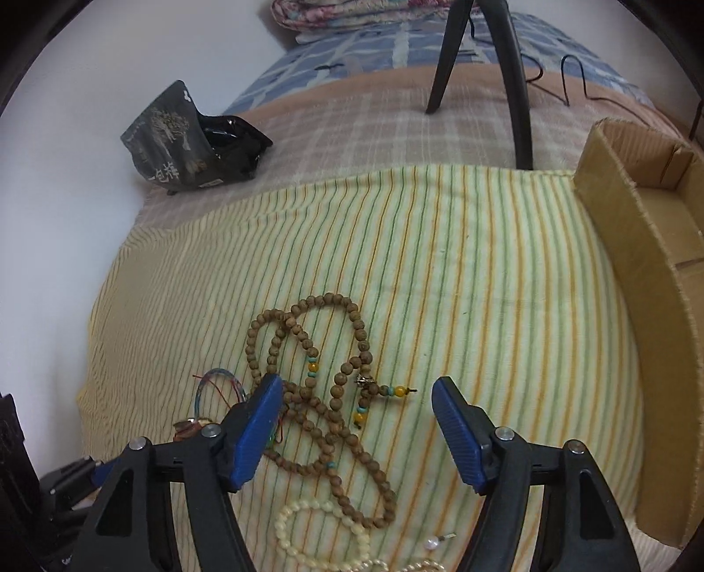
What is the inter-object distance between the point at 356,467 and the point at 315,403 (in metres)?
0.047

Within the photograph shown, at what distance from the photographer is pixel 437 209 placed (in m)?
0.177

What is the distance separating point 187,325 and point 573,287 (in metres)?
0.312

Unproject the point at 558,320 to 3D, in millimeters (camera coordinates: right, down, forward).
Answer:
(120, 9, 127)

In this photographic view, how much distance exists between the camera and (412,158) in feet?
0.677

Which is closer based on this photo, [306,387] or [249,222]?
[306,387]

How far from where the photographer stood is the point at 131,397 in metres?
0.225

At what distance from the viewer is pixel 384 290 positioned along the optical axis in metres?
0.171

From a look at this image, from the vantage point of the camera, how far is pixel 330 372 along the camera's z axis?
0.164 metres

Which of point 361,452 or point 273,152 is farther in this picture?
point 273,152

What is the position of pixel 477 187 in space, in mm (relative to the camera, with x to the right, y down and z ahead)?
(92, -89, 174)

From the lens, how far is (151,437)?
0.649ft

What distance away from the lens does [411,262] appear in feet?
0.563

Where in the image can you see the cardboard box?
(633, 247)

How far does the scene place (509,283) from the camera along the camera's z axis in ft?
0.476

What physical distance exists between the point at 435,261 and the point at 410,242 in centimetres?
2.2

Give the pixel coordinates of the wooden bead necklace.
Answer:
[324,397]

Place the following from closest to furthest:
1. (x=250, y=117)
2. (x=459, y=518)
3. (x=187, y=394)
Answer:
1. (x=459, y=518)
2. (x=187, y=394)
3. (x=250, y=117)

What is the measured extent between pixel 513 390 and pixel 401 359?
0.221ft
